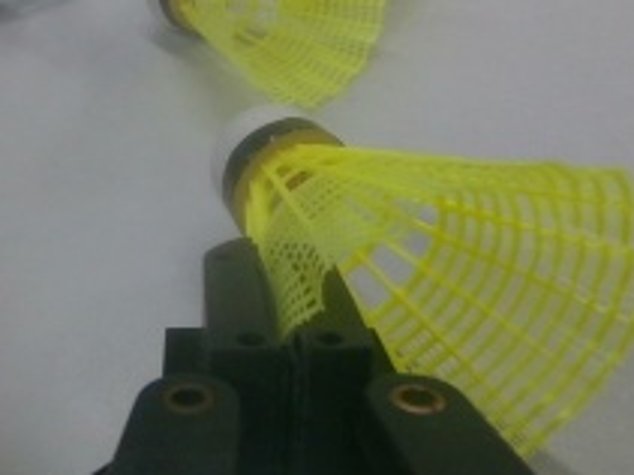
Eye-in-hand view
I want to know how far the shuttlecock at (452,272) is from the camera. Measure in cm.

14.4 cm.

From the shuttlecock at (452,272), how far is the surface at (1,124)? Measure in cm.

15.4 cm.

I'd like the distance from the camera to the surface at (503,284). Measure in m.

0.136 m.

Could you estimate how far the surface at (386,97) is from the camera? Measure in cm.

20.6 cm.

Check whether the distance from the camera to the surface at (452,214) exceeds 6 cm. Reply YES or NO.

YES.

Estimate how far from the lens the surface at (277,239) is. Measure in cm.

10.7 cm.

